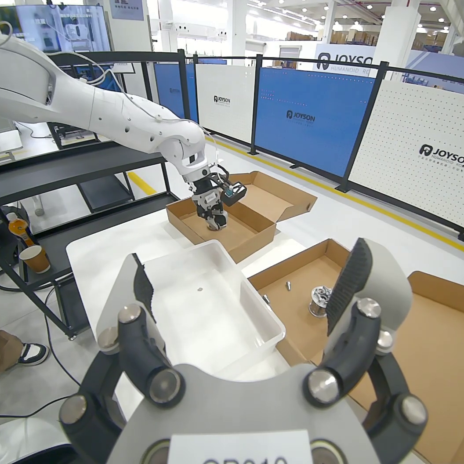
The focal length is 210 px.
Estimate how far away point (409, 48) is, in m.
2.104
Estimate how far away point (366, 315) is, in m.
0.073
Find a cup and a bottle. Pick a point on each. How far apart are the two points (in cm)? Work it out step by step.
Cup: at (34, 256), depth ~ 71.7 cm
Bottle: at (19, 226), depth ~ 72.0 cm
Difference across the image ~ 13.0 cm
Depth difference = 72.0 - 71.7 = 0.3 cm
Total distance = sqrt(difference across the image**2 + depth difference**2) = sqrt(13.0**2 + 0.3**2) = 13.0 cm
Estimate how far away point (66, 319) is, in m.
0.911
